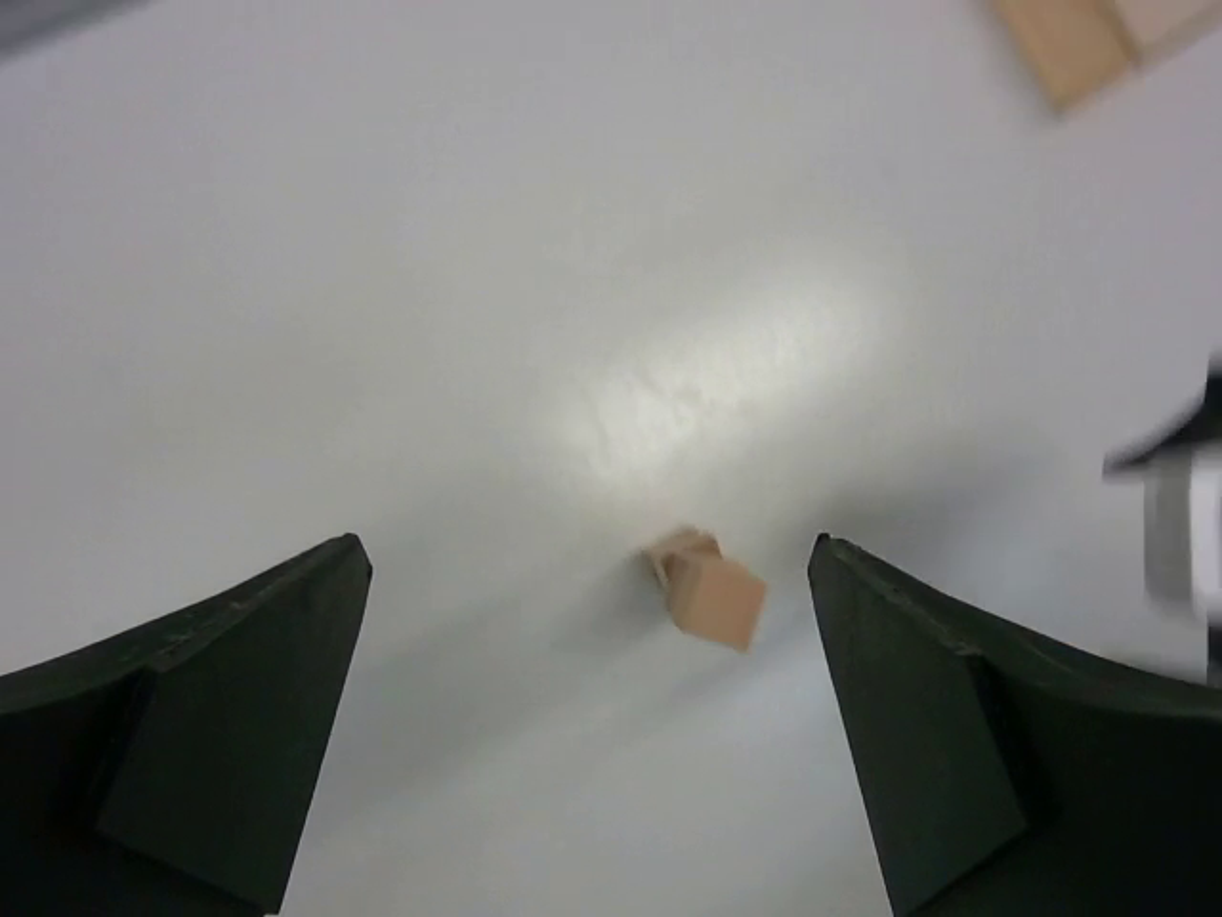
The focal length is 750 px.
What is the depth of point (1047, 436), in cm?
45.7
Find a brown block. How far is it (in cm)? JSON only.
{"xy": [715, 597], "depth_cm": 31.3}
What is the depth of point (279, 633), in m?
0.111
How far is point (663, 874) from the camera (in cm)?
42.0
